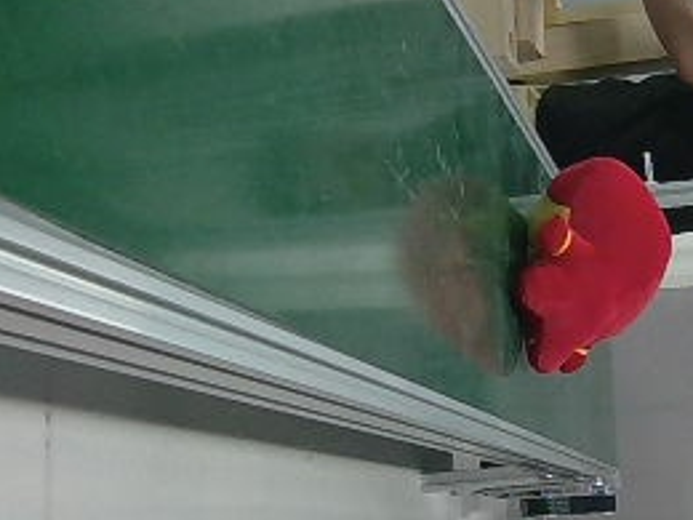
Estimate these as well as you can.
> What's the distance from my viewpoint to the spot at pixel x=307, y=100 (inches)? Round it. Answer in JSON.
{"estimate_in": 20}
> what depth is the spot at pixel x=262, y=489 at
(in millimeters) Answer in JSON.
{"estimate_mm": 941}
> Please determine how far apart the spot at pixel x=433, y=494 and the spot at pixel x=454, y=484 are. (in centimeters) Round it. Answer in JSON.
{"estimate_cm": 3}
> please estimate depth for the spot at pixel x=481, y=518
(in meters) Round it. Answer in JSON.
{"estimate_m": 1.61}
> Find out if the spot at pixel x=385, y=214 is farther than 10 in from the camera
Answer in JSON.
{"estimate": true}
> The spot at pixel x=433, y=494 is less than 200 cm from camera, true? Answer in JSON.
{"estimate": true}
